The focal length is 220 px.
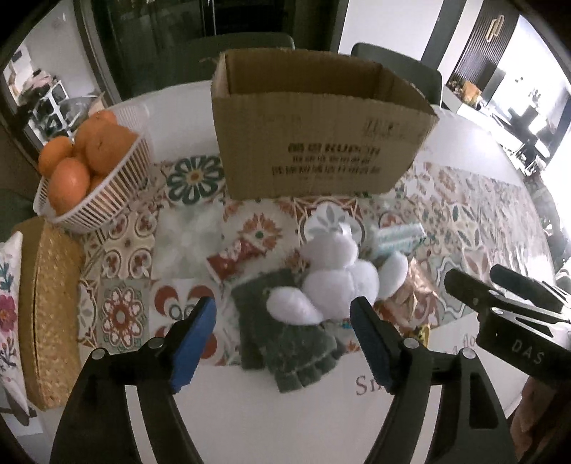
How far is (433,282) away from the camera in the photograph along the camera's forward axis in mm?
249

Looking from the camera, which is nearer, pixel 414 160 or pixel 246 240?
pixel 246 240

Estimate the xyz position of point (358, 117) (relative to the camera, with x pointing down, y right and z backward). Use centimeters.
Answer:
(-11.3, 6.8, -16.6)

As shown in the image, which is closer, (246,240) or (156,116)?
(246,240)

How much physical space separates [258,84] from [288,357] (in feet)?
1.10

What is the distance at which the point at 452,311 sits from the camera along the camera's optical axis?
9.36 inches

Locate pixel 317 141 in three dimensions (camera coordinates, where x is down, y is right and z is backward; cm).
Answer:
(-9.7, 3.4, -19.4)

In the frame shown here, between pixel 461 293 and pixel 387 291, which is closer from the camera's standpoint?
pixel 461 293

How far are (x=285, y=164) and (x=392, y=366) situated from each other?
8.17 inches

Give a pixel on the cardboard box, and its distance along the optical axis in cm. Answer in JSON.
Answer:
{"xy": [314, 150], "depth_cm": 20.5}

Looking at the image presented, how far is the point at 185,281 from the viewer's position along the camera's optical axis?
0.24 m

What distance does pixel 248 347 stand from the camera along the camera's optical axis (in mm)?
207

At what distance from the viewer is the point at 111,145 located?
0.19m

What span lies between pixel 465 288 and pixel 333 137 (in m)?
0.17

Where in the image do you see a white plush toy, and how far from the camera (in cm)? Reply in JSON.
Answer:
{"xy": [339, 282], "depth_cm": 19.0}

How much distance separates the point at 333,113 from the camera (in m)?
0.16

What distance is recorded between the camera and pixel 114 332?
0.20 meters

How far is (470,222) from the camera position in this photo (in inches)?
11.89

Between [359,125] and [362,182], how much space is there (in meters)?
0.10
